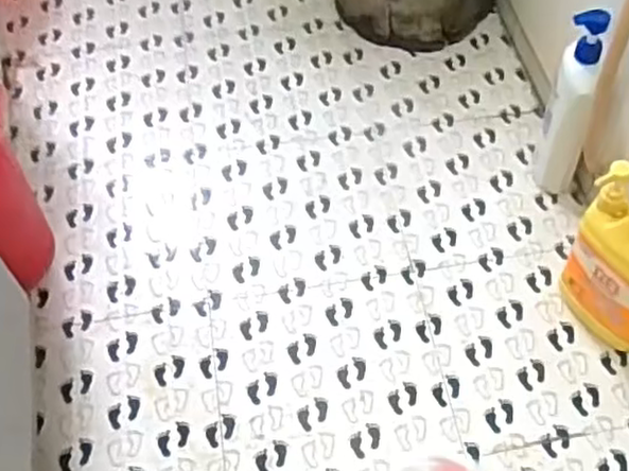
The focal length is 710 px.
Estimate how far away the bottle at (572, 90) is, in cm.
103.2
